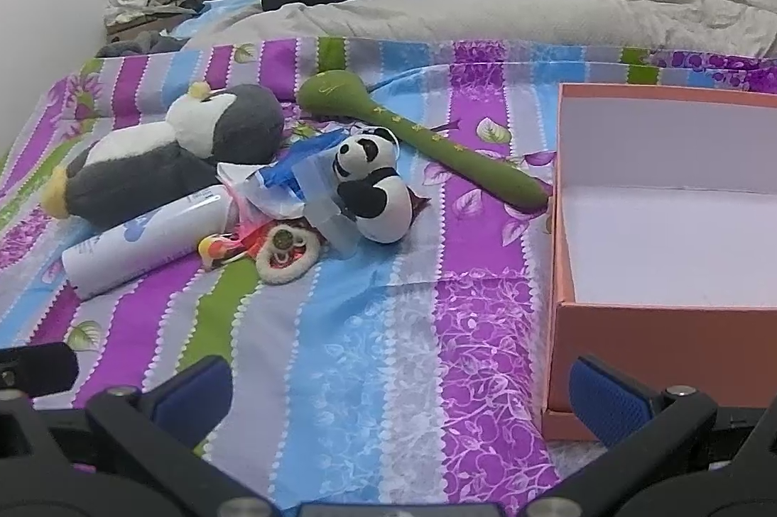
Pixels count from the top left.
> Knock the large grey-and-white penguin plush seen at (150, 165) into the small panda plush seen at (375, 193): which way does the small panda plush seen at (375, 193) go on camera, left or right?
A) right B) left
A
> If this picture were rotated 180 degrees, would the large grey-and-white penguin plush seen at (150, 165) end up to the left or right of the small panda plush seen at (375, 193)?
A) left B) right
B
